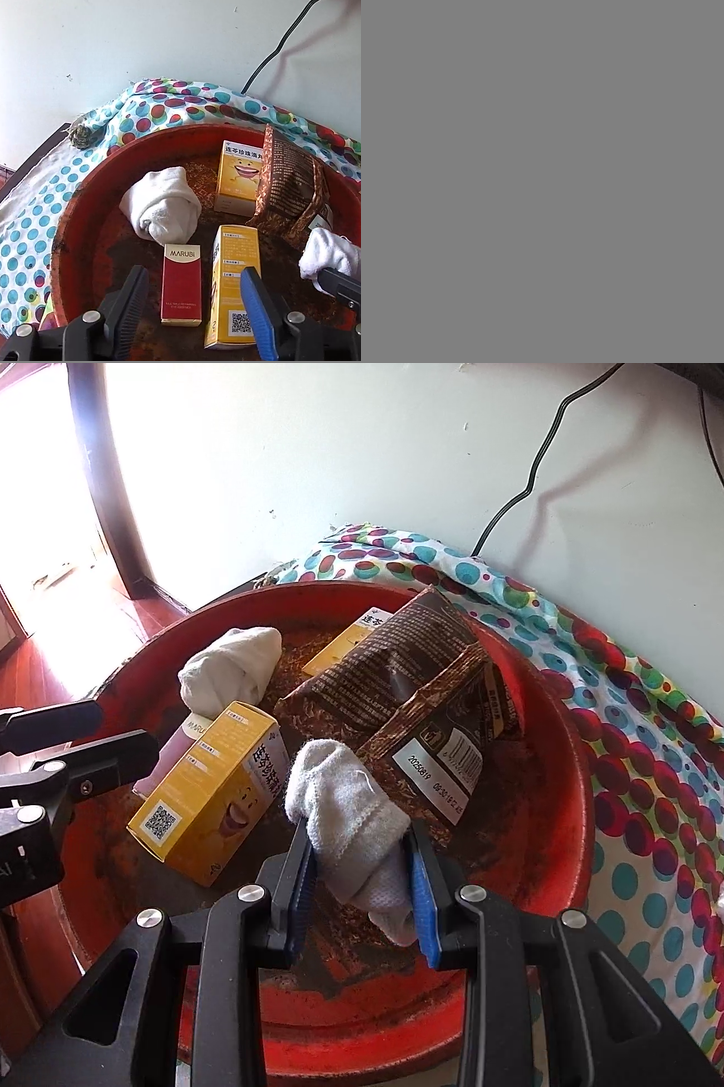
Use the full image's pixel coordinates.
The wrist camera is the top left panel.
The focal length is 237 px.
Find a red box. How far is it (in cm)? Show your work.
Location: (182, 285)
Opposite edges: (161, 284), (201, 286)
Size in the image = √((201 − 161)² + (286 − 284)²) = 40 px
Physical size ≈ 2.9 cm
Distance = focal length × physical size ÷ size in the image = 237 × 2.9 ÷ 40 = 17.2 cm
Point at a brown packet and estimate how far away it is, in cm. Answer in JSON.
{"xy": [290, 184], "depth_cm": 19.3}
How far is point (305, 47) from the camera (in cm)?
29.8
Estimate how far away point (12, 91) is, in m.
0.533
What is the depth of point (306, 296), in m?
0.198
